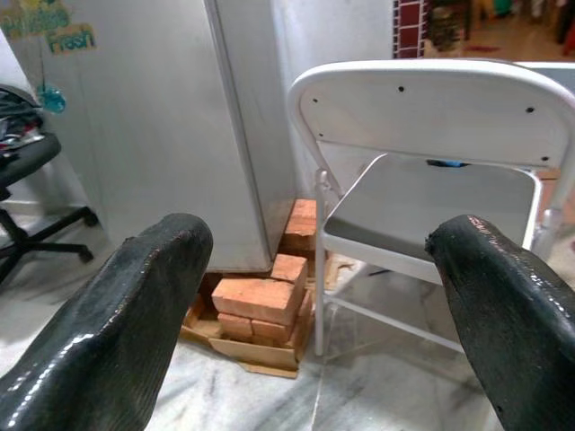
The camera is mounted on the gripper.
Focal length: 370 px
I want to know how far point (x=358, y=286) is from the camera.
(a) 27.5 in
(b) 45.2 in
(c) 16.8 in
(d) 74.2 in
(b) 45.2 in
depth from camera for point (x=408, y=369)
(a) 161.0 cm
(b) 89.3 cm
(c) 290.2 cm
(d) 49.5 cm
(b) 89.3 cm
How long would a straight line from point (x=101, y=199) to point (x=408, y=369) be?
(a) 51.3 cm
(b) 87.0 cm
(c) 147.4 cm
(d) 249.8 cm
(b) 87.0 cm
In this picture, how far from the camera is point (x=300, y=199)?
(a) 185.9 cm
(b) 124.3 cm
(b) 124.3 cm
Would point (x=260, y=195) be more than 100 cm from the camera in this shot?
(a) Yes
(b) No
(b) No
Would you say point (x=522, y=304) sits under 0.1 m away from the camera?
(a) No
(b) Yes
(b) Yes
